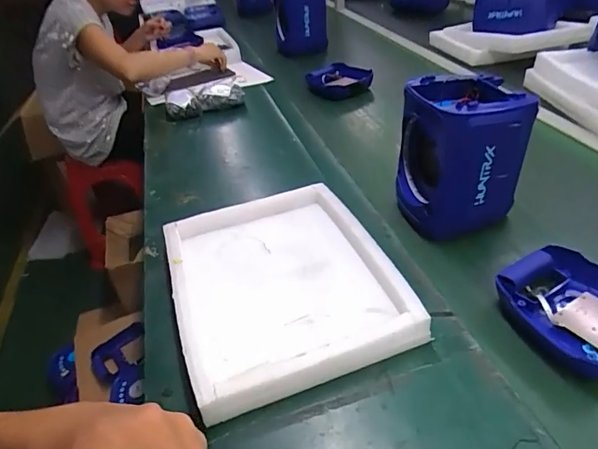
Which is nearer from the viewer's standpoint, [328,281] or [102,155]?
[328,281]

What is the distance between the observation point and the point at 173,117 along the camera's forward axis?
120.6cm

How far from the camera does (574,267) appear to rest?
598mm

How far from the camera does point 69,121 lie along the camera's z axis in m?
1.533

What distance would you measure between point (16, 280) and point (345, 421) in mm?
1977

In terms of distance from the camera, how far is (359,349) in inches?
20.01

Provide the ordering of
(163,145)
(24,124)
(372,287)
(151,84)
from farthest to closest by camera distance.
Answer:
(24,124) > (151,84) > (163,145) > (372,287)

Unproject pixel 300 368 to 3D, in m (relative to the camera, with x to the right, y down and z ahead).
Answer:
(0.002, 0.159, 0.491)

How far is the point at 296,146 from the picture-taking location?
104.7 centimetres

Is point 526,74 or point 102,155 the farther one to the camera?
point 102,155

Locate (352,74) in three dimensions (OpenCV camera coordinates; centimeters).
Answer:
(16.0, -44.0, 130.7)

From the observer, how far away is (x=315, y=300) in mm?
608

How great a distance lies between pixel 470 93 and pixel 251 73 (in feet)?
3.078

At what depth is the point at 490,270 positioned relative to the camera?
649 mm

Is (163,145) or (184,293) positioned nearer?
(184,293)

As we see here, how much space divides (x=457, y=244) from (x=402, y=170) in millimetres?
172

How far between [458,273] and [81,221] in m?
1.683

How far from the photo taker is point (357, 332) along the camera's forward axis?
20.88 inches

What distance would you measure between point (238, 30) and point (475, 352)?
2063 millimetres

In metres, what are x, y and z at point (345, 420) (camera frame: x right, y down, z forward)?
(0.051, 0.213, 0.481)

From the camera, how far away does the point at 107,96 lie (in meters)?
1.597

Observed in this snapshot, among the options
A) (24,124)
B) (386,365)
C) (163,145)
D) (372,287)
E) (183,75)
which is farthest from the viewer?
(24,124)

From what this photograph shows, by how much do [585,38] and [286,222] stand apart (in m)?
1.267
